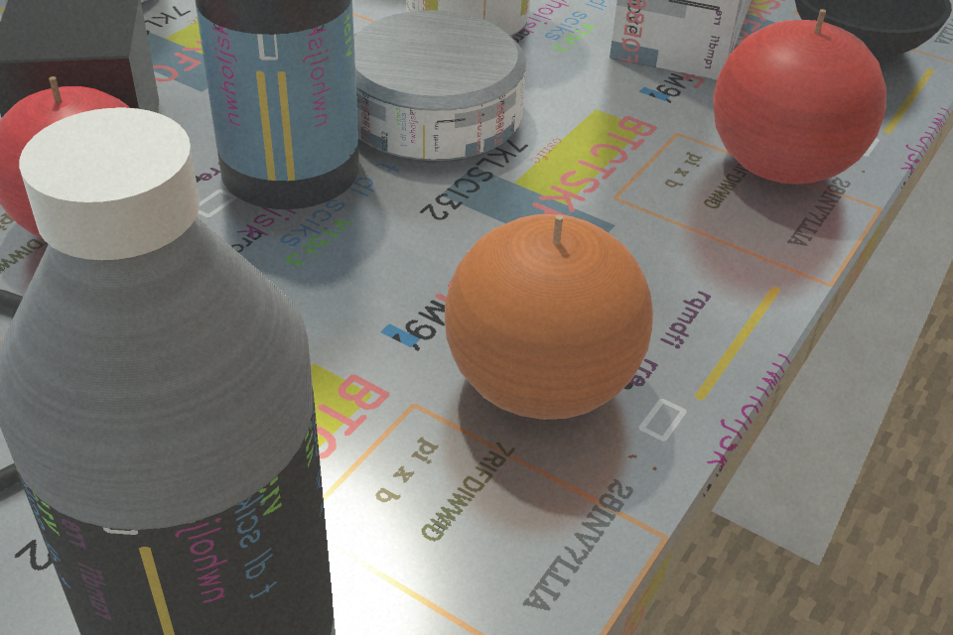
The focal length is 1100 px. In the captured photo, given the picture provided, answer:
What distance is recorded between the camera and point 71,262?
8.02 inches

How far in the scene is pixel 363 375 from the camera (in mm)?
399

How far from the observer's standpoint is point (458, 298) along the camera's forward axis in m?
0.360

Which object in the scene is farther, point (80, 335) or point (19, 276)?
point (19, 276)

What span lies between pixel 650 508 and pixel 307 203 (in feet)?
0.663

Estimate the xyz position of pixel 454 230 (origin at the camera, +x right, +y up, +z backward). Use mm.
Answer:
(-9, 36, -462)

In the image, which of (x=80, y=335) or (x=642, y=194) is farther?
(x=642, y=194)

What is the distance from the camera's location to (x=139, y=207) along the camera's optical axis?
193mm

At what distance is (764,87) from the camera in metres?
0.455

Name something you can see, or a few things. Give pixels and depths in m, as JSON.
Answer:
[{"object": "bottle", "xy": [160, 399], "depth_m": 0.210}, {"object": "can", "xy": [437, 85], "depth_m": 0.479}]

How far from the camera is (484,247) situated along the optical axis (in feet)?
1.188

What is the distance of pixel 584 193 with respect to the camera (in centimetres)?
48.4

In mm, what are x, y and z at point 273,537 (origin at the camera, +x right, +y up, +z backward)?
(-45, -49, -245)

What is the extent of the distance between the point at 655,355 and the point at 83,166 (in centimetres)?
25.8

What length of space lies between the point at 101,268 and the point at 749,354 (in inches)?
10.78

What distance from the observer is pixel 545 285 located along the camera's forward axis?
345 millimetres

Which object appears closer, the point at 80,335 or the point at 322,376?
the point at 80,335

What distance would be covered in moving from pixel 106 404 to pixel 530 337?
6.33 inches
